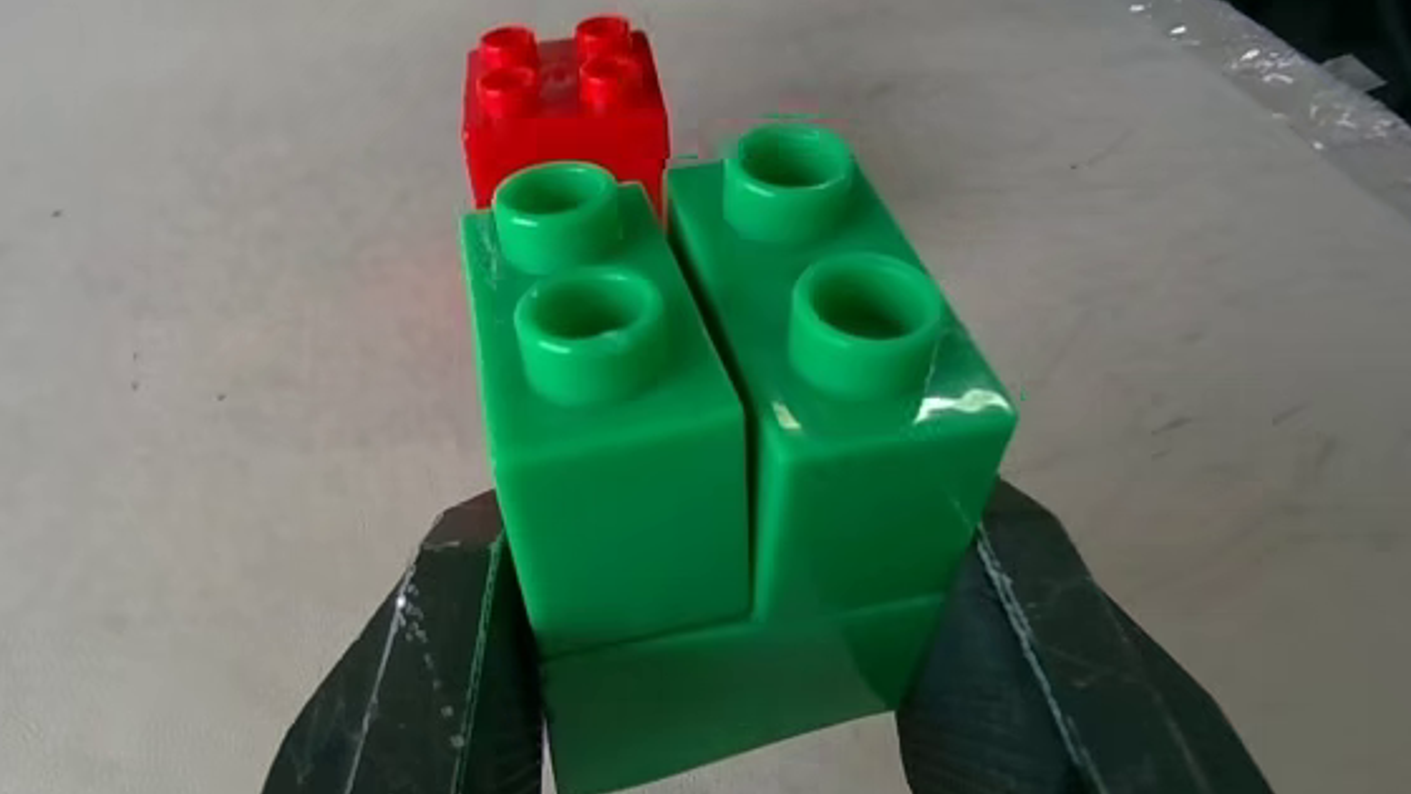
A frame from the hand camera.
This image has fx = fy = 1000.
Prompt: If I drew a straight line from the green cube at pixel (613, 417) to the red cube at pixel (570, 99), how long would it be, in millimetres? Roughly is fine.
Response: Roughly 100 millimeters

Prompt: Teleop here, how wide is the green cube at pixel (613, 417) so I can set the jaws, in millimetres? Roughly is fine.
Response: Roughly 17 millimeters

Prompt: Work out how long the green cube at pixel (613, 417) is. In millimetres, please. Roughly is fine.
Response: Roughly 39 millimeters

